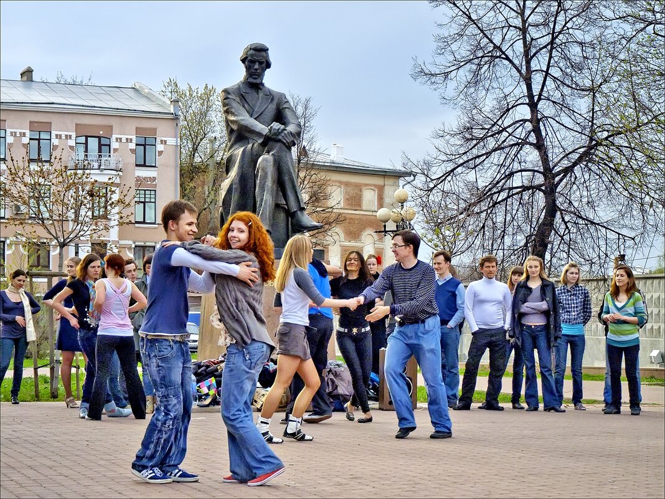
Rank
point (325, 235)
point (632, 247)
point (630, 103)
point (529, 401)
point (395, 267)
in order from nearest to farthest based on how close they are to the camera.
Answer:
point (395, 267)
point (529, 401)
point (630, 103)
point (632, 247)
point (325, 235)

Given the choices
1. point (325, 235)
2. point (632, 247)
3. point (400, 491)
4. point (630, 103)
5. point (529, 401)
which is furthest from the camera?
point (325, 235)

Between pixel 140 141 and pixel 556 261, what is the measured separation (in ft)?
139

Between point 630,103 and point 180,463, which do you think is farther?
point 630,103

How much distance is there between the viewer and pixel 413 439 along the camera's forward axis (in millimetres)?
9539

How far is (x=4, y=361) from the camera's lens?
1433 cm

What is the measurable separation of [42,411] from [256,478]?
6.61 meters

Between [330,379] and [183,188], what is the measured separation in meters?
49.7

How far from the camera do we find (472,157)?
83.4 feet

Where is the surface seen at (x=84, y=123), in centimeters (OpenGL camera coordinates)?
(-1552, 787, -6159)

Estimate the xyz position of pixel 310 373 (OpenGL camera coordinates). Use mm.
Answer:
(-202, -1133, -9000)

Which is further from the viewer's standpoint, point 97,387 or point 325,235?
point 325,235

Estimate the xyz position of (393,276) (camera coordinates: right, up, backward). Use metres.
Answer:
(0.61, -0.27, -9.74)

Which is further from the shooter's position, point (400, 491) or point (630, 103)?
point (630, 103)

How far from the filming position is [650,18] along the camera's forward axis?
1681 centimetres

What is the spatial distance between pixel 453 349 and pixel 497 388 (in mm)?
800

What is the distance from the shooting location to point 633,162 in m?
19.5

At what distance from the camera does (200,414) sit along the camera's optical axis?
11.6 meters

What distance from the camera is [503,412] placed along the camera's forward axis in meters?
13.2

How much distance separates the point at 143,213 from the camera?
2483 inches

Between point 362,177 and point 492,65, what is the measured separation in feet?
158

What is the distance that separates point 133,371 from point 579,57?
56.1 feet

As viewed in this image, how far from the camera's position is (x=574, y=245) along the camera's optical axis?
24.7 m
